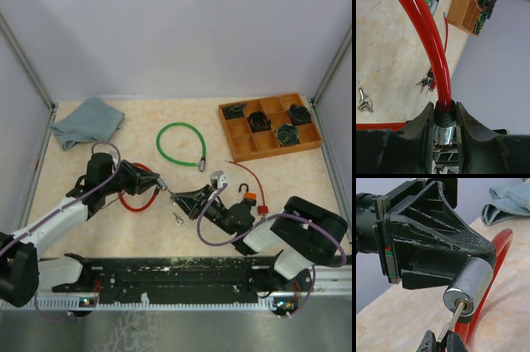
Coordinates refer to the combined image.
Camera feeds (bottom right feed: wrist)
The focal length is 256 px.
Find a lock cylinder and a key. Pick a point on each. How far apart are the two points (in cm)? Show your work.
Lock cylinder: pixel (469, 285), depth ≈ 17.2 cm
Key: pixel (454, 318), depth ≈ 15.9 cm
Gap across the image ≈ 2.3 cm
Depth gap = 17.2 − 15.9 = 1.3 cm
Straight-line distance = √(gap across the image² + depth gap²) = √(2.3² + 1.3²) = 2.6 cm
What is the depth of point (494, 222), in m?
0.631
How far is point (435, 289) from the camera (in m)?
0.544
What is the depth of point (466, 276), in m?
0.177
